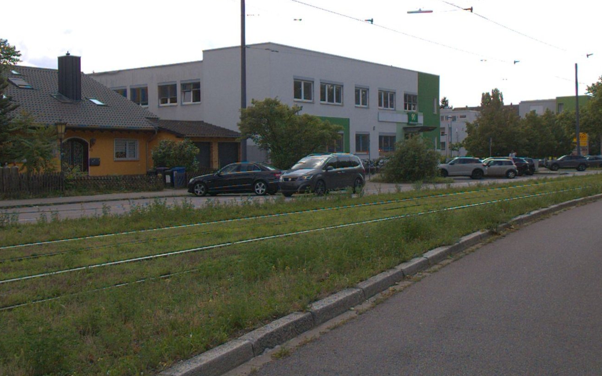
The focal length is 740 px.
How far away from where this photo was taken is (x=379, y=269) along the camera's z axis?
8.81 m

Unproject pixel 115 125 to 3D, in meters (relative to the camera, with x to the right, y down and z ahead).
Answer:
(-11.06, -3.57, 43.92)

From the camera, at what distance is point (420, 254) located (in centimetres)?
1007

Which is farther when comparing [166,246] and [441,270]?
[166,246]

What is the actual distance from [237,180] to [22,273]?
23.3 meters

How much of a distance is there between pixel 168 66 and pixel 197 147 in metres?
20.4

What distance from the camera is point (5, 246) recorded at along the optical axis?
13.0 meters

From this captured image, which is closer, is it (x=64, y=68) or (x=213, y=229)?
(x=213, y=229)

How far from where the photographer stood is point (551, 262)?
1034 cm

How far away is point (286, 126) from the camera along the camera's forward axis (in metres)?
38.8

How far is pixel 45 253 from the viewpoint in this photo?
1192cm

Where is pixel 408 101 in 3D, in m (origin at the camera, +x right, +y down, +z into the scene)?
(10.26, -7.93, 71.28)

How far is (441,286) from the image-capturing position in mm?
8446

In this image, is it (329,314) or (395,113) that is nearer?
(329,314)

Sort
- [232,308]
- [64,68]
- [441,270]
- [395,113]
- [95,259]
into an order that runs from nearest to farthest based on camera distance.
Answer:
[232,308], [441,270], [95,259], [64,68], [395,113]

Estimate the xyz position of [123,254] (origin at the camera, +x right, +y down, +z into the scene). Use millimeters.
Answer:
(-2770, 989, 11606)

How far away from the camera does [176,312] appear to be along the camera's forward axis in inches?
268

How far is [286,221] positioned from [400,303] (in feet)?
32.4

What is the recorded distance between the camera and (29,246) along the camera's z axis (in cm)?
1284

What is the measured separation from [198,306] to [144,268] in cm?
324

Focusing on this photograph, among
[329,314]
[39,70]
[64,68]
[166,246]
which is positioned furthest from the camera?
[39,70]

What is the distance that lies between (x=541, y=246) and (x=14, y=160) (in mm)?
27815

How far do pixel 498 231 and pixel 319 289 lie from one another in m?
7.21
